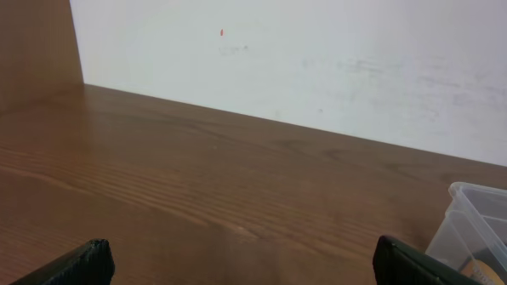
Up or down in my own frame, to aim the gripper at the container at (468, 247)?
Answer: down
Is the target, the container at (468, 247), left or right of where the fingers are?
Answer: right
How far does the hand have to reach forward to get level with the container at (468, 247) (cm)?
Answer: 10.6 cm
